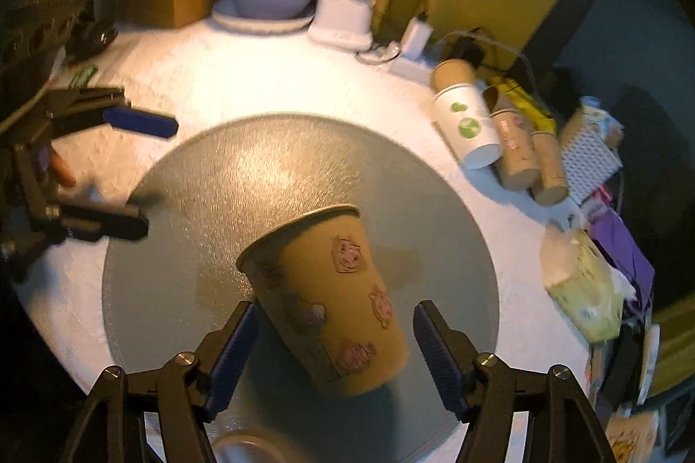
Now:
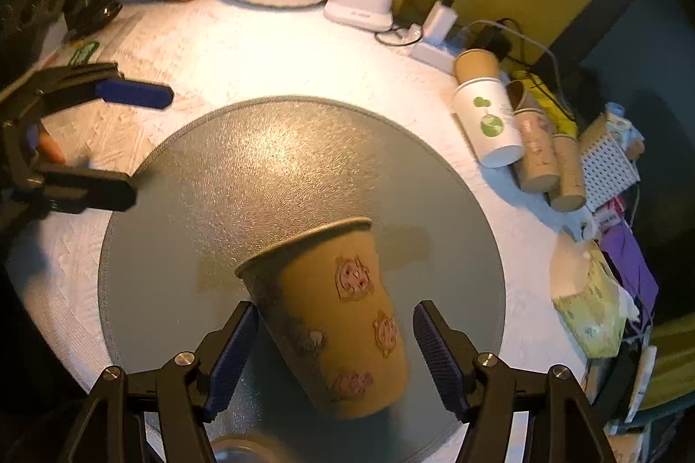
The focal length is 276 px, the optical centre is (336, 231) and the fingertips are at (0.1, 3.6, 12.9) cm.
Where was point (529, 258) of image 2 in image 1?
[518, 250]
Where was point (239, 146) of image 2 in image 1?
[234, 159]
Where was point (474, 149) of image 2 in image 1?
[455, 153]
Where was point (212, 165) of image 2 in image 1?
[210, 177]
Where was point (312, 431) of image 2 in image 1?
[317, 422]
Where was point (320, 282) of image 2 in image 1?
[318, 257]
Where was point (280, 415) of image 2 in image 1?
[284, 408]
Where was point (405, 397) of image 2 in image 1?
[406, 375]
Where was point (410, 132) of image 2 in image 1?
[393, 140]
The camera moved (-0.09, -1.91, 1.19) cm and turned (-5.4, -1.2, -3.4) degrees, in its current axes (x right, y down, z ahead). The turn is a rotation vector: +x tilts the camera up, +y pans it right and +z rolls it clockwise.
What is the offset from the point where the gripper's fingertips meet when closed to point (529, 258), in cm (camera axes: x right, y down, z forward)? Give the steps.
Same point in image 1: (518, 250)
Lens distortion: significant, but it mostly cancels in the depth
With the camera's turn undone = (518, 250) rotated by (5.4, 1.2, 3.4) degrees = (525, 235)
Parallax in y = 235 − 258 = -23 px
Pixels from centre = 235 − 231 = 4 px
Depth = (focal length × move down − pixels from centre × move ahead) / parallax = (276 × (-1.91) − 4 × 1.19) / (-23) = (-527.16 − 4.76) / (-23) = -531.92 / (-23) = 23.1 cm
Right of the camera ≈ 19.8 cm
Down from the camera ≈ 2.7 cm
From the fingertips = (right, down, depth) − fingertips = (19.8, 2.7, 23.1) − (0.1, 3.6, 12.9) = (19.7, -0.9, 10.2) cm
Between the fingers? no
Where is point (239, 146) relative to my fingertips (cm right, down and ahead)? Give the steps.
Same point in image 1: (234, 159)
Lens distortion: small
With the camera's turn undone = (234, 159) rotated by (5.4, 1.2, 3.4) degrees = (243, 125)
Parallax in y = 125 − 146 = -21 px
Pixels from centre = 125 − 231 = -106 px
Depth = (focal length × move down − pixels from centre × move ahead) / parallax = (276 × (-1.91) − (-106) × 1.19) / (-21) = (-527.16 − (-126.14)) / (-21) = -401.02 / (-21) = 19.1 cm
Right of the camera ≈ -7.3 cm
Down from the camera ≈ -6.5 cm
From the fingertips = (right, down, depth) − fingertips = (-7.3, -6.5, 19.1) − (0.1, 3.6, 12.9) = (-7.4, -10.1, 6.2) cm
Between the fingers? no
